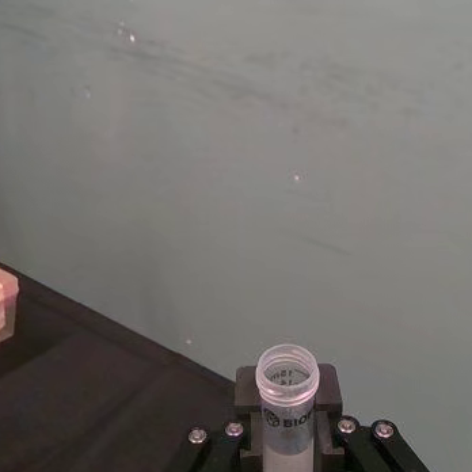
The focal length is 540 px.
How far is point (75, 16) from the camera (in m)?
0.84
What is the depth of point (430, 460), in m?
0.79
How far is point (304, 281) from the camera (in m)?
0.79
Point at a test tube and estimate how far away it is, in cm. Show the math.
Location: (286, 370)
Edge pixels: (263, 417), (313, 417)
Size in pixels = 313 - 263 = 50 px
Real size ≈ 1.3 cm
Distance = focal length · real size / size in pixels = 540 · 1.3 / 50 = 14.0 cm
